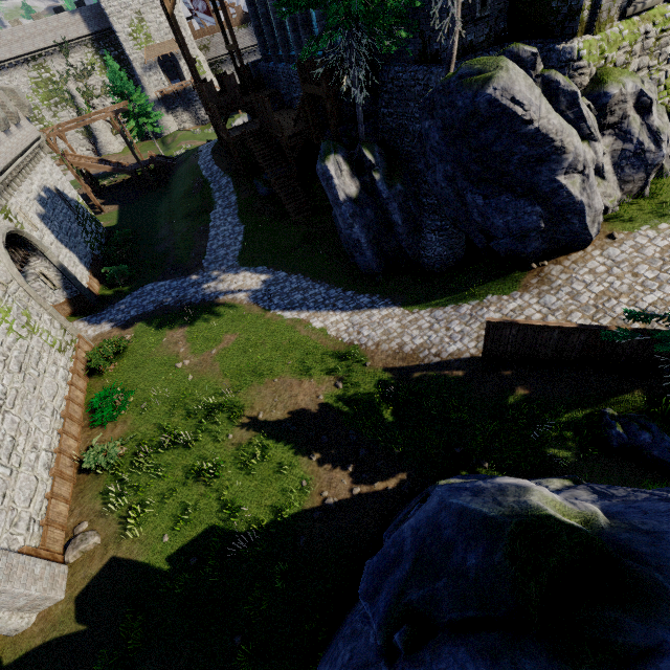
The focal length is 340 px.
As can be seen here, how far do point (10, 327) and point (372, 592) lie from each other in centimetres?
1779

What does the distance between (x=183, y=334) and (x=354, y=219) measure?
36.9 ft

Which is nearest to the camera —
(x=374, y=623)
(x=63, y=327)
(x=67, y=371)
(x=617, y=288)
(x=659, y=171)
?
(x=374, y=623)

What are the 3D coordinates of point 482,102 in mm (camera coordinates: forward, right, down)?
(9883, 4339, -6872)

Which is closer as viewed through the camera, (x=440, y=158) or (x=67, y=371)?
(x=440, y=158)

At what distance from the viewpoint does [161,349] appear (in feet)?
60.1

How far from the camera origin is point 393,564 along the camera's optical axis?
687cm

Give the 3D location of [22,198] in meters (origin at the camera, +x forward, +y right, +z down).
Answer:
(20.91, -19.50, -8.53)

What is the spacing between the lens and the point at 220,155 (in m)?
31.6

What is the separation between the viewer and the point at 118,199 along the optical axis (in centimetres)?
3859

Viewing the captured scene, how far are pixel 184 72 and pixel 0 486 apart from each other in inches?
2458

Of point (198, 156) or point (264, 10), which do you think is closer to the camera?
point (264, 10)

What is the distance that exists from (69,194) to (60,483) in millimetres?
26639

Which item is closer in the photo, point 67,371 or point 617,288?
point 617,288

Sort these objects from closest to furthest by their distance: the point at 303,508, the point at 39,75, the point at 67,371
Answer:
the point at 303,508, the point at 67,371, the point at 39,75

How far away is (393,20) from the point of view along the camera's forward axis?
10969 mm

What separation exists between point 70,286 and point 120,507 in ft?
55.0

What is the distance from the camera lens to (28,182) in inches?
893

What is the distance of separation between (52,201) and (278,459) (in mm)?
26916

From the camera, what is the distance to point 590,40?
452 inches

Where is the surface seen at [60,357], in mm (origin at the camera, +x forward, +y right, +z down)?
(16875, -13843, 1134)

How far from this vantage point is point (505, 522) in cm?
464

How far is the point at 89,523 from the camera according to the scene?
12.0 meters
